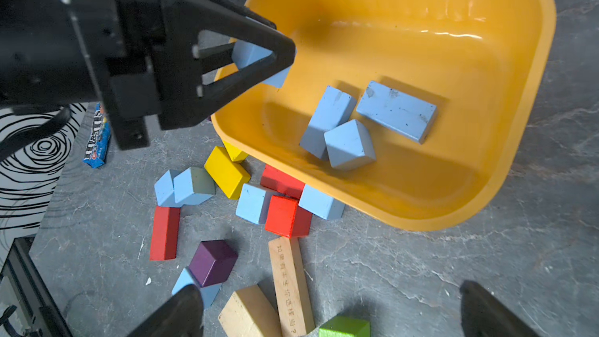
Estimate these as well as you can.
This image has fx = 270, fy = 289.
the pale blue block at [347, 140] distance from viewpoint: 8in.
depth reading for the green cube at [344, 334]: 7in.
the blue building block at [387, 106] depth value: 9in.
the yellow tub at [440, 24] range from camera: 9in.
